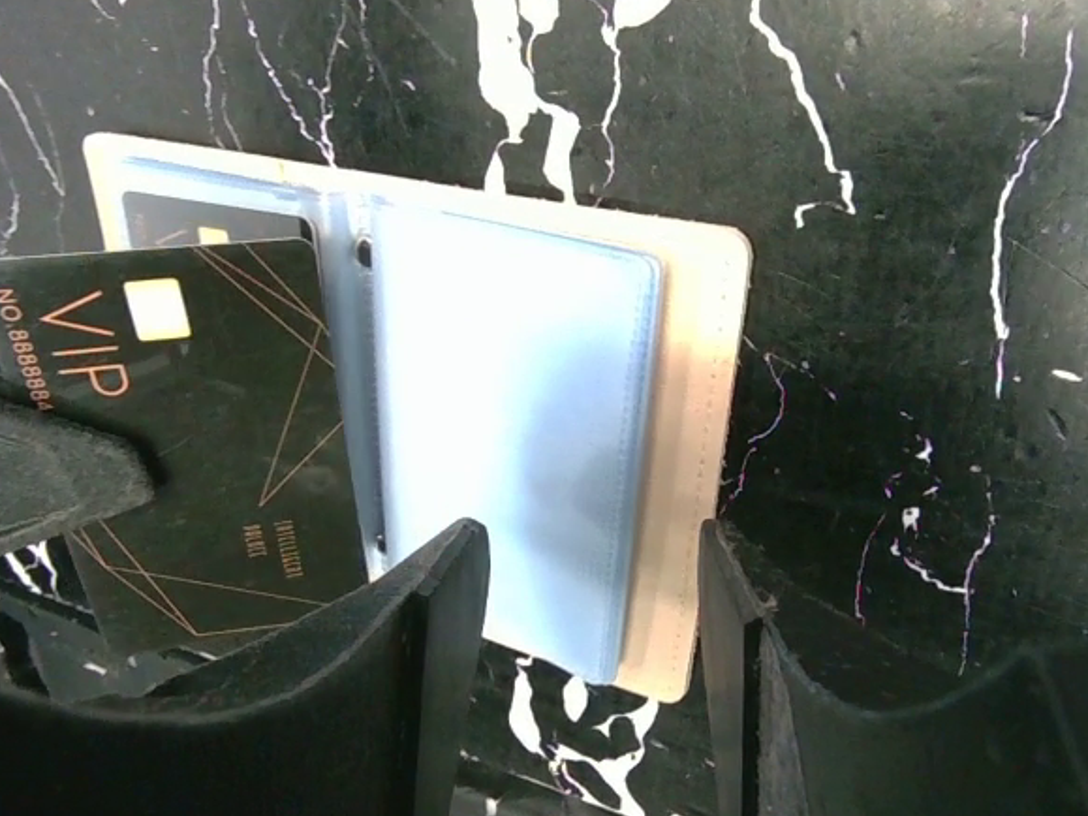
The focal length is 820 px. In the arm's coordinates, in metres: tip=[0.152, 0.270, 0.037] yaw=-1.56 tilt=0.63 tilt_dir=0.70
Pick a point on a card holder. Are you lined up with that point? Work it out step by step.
Card holder: pixel (515, 307)
Where the gripper would land if it went straight down: (628, 499)
Error right in the image ~ -0.026 m
Error up in the image ~ 0.036 m
Image right, in the arm's axes = (cos(yaw), sin(yaw)) = (cos(-1.56), sin(-1.56)) = (0.011, -1.000)
Image up, in the arm's axes = (-sin(yaw), cos(yaw)) = (1.000, 0.011)
Move = error right * image right + error up * image up = -0.026 * (0.011, -1.000) + 0.036 * (1.000, 0.011) = (0.036, 0.026) m
Goal = tip + move = (0.152, 0.270) + (0.036, 0.026) = (0.188, 0.296) m
Distance to move = sqrt(0.036**2 + 0.026**2) = 0.044 m
Lined up (within 0.02 m)? 0.044 >= 0.02, so no
